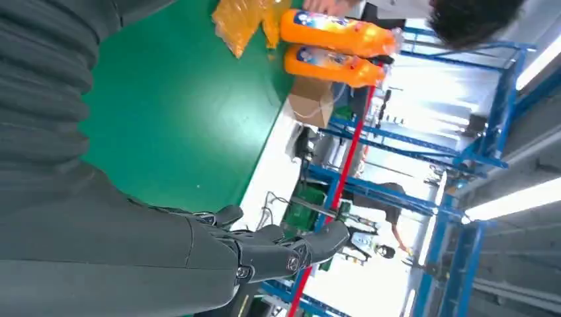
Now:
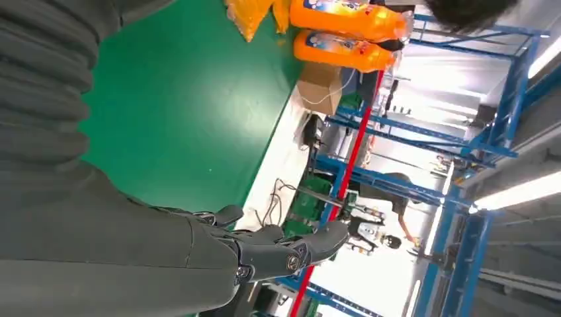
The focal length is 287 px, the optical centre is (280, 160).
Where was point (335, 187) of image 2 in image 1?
[328, 197]
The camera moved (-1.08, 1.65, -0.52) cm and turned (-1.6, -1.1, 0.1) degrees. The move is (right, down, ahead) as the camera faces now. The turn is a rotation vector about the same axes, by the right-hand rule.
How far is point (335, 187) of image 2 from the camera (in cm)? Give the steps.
Match in image 1: (328, 197)
Lens distortion: small
With the camera's turn undone = (328, 197) rotated by (1.6, 1.1, -0.1) degrees = (334, 189)
Shift in y = 189 - 187 = 2 px, too small to triangulate
Depth ~ 232.9 cm
